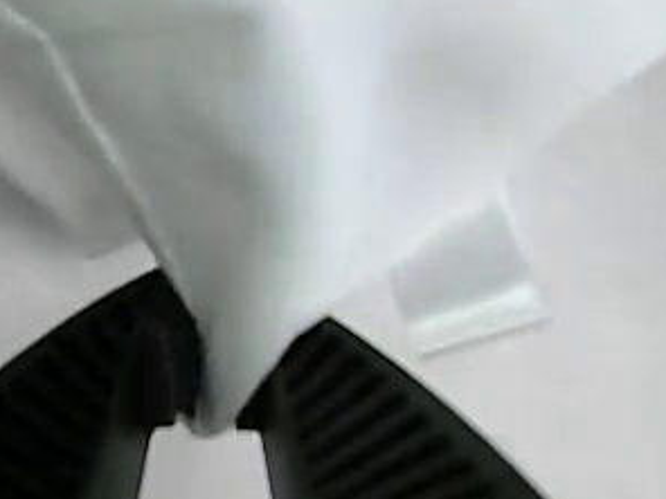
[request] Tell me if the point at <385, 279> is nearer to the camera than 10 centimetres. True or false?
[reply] false
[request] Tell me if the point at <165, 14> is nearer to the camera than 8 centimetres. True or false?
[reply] false
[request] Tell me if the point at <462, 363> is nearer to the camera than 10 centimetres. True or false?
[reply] false
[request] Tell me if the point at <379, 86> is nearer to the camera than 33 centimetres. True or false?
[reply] true
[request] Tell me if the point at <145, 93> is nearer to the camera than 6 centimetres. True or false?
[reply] false
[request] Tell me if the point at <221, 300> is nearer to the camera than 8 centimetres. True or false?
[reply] false
